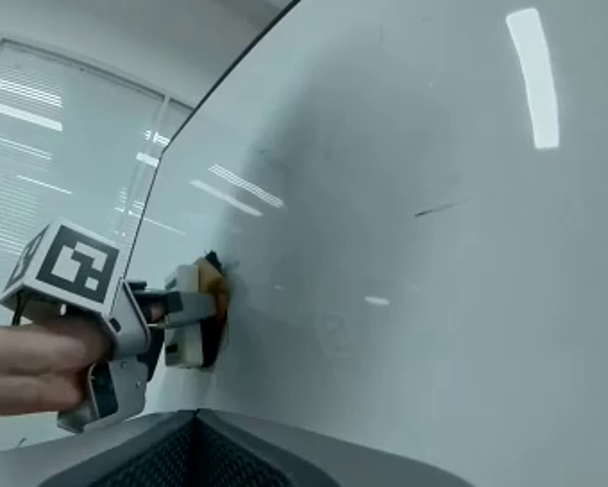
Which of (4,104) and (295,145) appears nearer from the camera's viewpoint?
(295,145)

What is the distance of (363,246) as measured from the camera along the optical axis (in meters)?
0.191

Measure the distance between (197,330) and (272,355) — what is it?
86 millimetres

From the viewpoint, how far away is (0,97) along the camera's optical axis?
2.333 feet

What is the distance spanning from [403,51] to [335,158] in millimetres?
114

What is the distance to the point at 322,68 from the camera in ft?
0.980

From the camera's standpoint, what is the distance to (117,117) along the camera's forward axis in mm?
1165

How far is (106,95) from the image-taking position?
1129 mm

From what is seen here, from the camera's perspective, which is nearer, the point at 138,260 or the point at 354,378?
the point at 354,378

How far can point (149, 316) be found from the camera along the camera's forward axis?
191mm

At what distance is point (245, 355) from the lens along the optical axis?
9.02 inches

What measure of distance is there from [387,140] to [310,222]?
0.088m

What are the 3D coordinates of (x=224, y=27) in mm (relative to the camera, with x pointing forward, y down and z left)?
(1793, -1716, 486)

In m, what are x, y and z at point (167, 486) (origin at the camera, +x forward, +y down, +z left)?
(0.058, 0.077, 0.037)

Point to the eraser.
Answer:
(213,324)

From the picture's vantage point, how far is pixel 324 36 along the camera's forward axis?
319 mm

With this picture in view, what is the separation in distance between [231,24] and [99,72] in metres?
1.227
